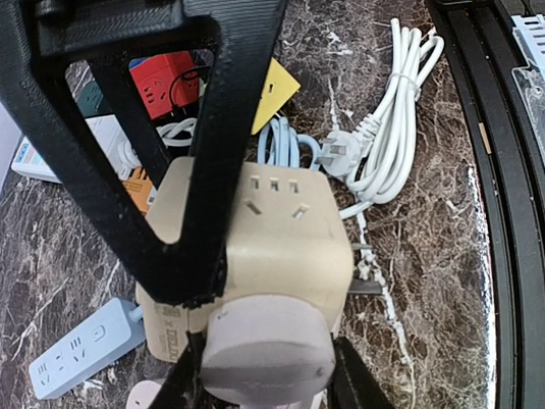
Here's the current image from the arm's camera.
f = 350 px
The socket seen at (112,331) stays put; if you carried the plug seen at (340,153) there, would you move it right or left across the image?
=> left
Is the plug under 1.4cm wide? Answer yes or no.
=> No.
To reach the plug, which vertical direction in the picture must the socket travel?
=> up
